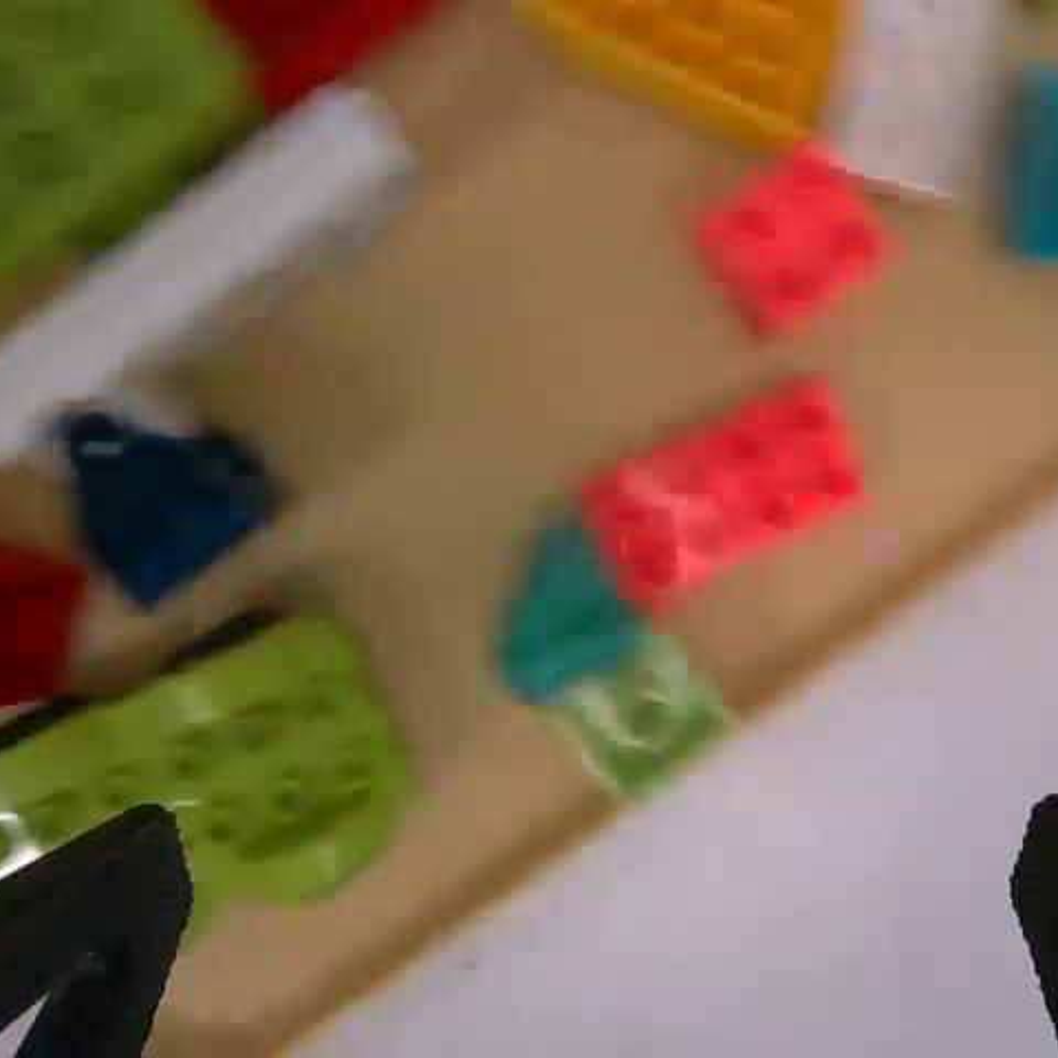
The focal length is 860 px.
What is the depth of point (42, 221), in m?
0.16
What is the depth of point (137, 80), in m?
0.16
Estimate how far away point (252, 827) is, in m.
0.18
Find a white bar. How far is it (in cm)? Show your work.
Pixel: (186, 263)
Edges: (134, 233), (197, 332)
Span in pixels = √((197 − 134)² + (332 − 233)²) = 117 px
Physical span ≈ 2.1 cm
Distance = focal length × physical span ÷ span in pixels = 860 × 2.1 ÷ 117 = 15.4 cm
